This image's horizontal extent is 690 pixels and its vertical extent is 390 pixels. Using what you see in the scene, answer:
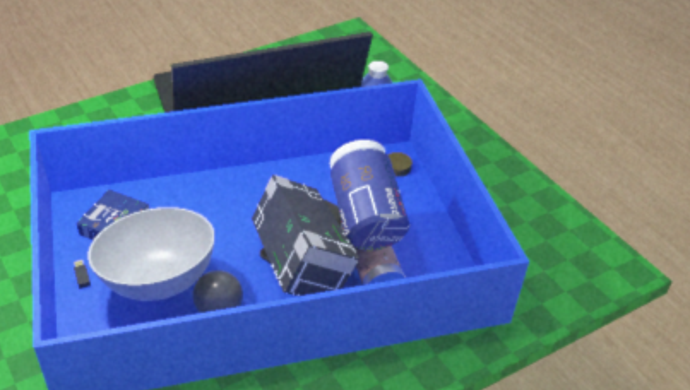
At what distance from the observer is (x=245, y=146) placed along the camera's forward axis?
51.69 inches

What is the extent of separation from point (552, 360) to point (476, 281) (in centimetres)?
101.3

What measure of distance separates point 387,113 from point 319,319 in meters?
0.448

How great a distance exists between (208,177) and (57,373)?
0.448 meters

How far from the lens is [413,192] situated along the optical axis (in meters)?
1.311

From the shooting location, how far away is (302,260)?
1016 mm

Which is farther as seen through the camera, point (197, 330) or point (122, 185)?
point (122, 185)

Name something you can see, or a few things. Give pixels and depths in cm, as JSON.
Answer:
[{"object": "box", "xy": [302, 238], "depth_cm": 102.9}, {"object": "ball", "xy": [216, 291], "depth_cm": 106.0}, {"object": "bowl", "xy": [153, 254], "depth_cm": 113.5}, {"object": "jar", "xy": [368, 195], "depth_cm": 108.5}]

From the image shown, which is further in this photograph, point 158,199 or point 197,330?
point 158,199

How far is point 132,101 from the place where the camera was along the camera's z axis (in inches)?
57.14

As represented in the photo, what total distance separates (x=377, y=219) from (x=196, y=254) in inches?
9.92

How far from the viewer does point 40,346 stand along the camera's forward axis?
0.913 metres

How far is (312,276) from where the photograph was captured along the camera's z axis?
1032 mm

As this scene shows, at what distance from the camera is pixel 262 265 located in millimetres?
1180

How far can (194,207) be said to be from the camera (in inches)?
49.56

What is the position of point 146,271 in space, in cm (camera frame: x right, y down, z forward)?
(-27.0, 10.3, 111.4)

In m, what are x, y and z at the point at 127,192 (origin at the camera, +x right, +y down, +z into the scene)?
(-0.339, -0.004, 1.276)
